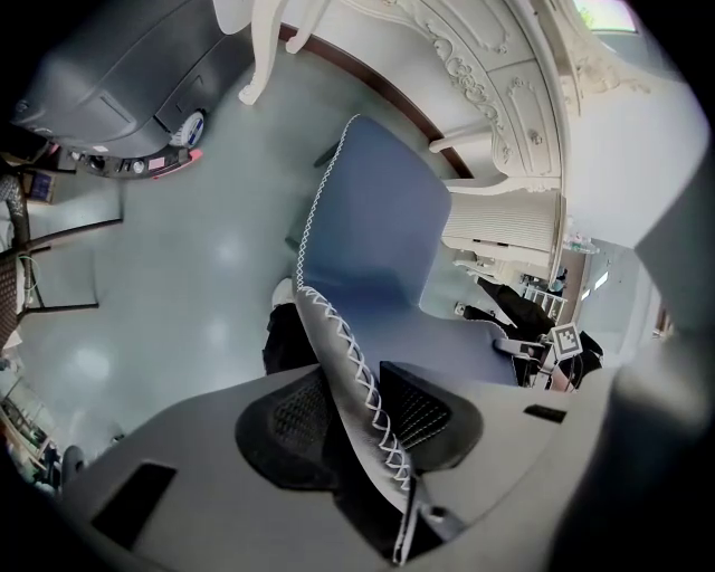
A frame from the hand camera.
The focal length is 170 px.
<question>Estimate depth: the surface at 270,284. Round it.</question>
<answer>68 cm</answer>
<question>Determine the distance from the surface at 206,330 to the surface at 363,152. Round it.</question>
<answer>88 cm</answer>
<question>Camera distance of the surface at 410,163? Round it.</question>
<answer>35 cm</answer>
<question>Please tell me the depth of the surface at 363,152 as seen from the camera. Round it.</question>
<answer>29 cm</answer>
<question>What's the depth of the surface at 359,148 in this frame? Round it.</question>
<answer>29 cm</answer>
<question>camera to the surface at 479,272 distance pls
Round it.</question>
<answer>115 cm</answer>
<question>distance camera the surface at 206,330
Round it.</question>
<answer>58 cm</answer>
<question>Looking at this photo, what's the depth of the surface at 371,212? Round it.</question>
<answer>34 cm</answer>
